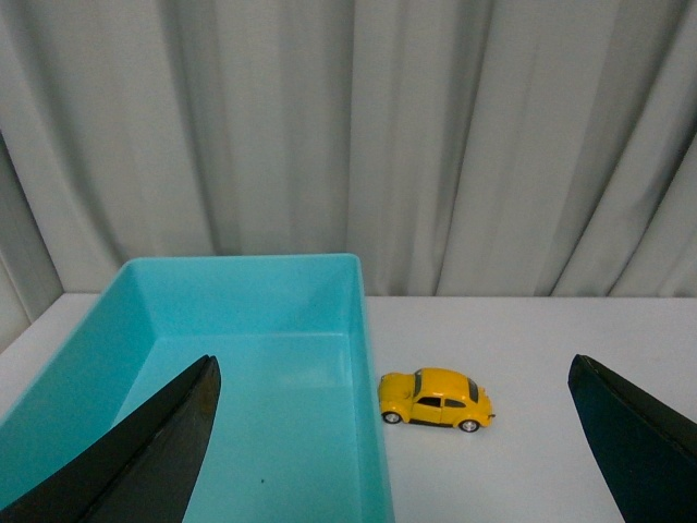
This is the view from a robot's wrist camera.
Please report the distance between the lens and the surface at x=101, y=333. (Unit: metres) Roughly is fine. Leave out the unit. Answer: 0.39
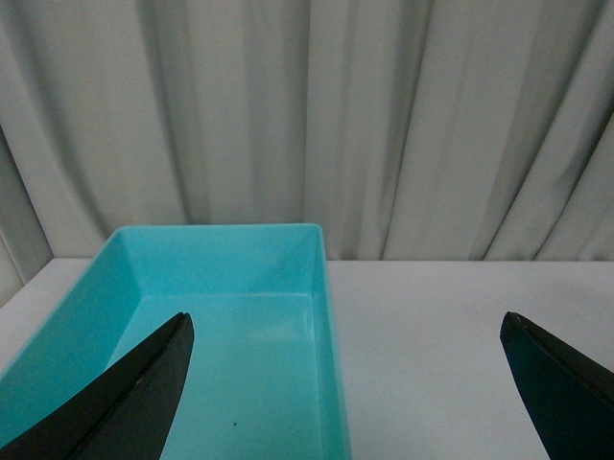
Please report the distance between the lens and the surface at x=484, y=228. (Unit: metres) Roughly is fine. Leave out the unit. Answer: 0.54
